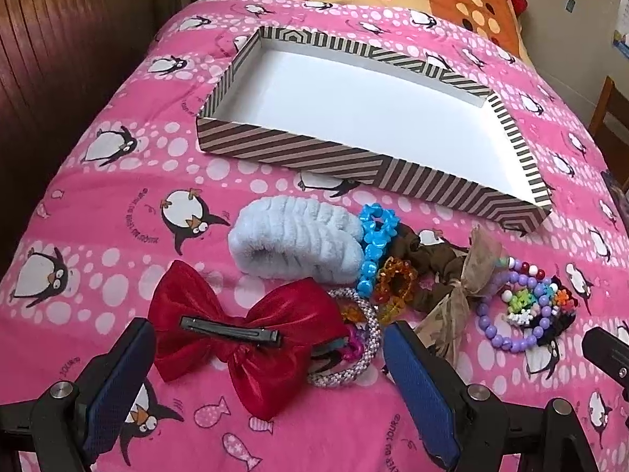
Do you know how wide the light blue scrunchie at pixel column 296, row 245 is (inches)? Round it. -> about 2 inches
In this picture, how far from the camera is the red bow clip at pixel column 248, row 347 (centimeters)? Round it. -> about 16 centimeters
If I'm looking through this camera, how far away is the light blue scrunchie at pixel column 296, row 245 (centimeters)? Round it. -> about 18 centimeters
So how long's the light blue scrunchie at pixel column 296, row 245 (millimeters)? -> about 79 millimeters
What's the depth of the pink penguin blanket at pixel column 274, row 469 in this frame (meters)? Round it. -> about 0.14 meters
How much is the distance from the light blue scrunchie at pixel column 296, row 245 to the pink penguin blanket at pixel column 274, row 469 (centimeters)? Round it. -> about 12 centimeters
